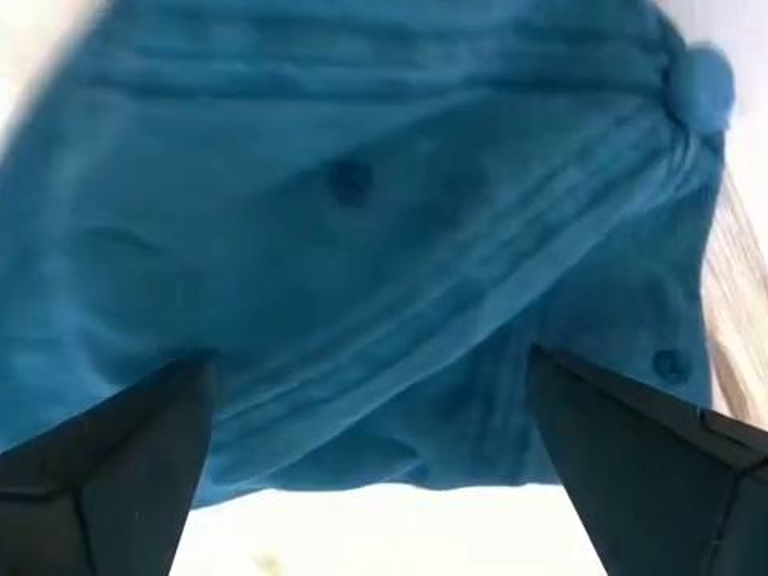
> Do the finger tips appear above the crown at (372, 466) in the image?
Yes
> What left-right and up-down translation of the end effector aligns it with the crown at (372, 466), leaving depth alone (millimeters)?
Left 2 millimetres and down 31 millimetres
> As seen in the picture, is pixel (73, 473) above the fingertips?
No
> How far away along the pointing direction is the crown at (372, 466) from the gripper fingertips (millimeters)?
10 millimetres
